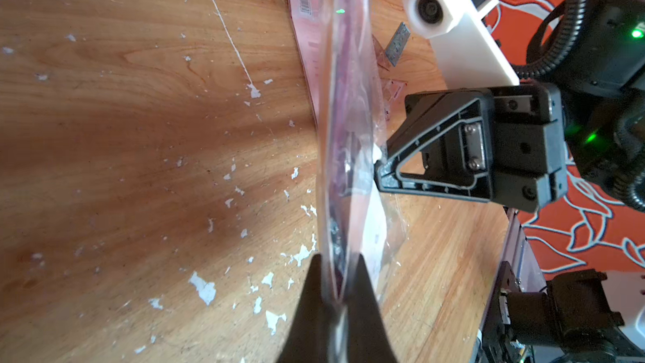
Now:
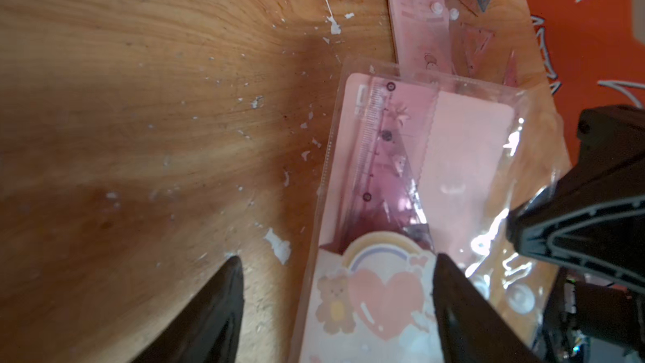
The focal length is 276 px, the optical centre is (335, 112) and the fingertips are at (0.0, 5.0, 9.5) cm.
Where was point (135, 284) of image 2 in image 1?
[56, 336]
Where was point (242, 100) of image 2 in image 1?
[167, 160]
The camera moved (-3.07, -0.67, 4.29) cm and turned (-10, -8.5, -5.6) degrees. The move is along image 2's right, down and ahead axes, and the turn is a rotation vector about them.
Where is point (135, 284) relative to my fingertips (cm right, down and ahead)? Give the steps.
Match in image 1: (56, 336)
Lens distortion: small
With the camera's turn undone = (56, 336) rotated by (10, 8.5, 5.6) degrees = (136, 226)
Parallax in y = 226 - 284 = -58 px
Pixels from centre = 226 - 112 = 114 px
Depth = (focal length × move down - pixels from centre × move ahead) / parallax = (276 × (-0.67) - 114 × 4.29) / (-58) = (-184.92 - 489.06) / (-58) = -673.98 / (-58) = 11.6 cm
Right of the camera ≈ -8.5 cm
Down from the camera ≈ 6.8 cm
Offset = (right, down, depth) - fingertips = (-8.5, 6.8, 11.6) - (0.0, 5.0, 9.5) = (-8.5, 1.8, 2.1) cm
Between the fingers? no
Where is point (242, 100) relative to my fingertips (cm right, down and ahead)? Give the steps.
Match in image 1: (167, 160)
Lens distortion: small
With the camera's turn undone = (167, 160) rotated by (10, 8.5, 5.6) degrees = (219, 96)
Parallax in x = 219 - 242 = -23 px
Pixels from centre = 219 - 335 = -116 px
Depth = (focal length × move right - pixels from centre × move ahead) / parallax = (276 × (-3.07) - (-116) × 4.29) / (-23) = (-847.32 - (-497.64)) / (-23) = -349.68 / (-23) = 15.2 cm
Right of the camera = (x - centre x) × depth / focal length = (242 - 335) × 15.2 / 276 = -5.1 cm
Down from the camera = (y - centre y) × depth / focal length = (100 - 112) × 15.2 / 276 = -0.7 cm
Offset = (right, down, depth) - fingertips = (-5.1, -0.7, 15.2) - (0.0, 5.0, 9.5) = (-5.1, -5.7, 5.7) cm
Between the fingers? no
